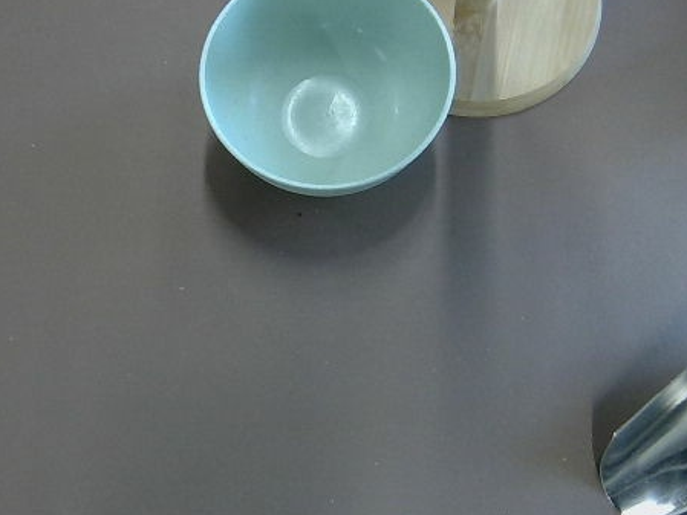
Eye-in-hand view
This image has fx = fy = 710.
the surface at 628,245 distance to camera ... 0.416 m
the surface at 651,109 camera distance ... 0.437 m
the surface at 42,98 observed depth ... 0.431 m
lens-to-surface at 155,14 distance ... 0.447 m
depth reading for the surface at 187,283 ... 0.404 m
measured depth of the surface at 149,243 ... 0.409 m
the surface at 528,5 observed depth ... 0.443 m
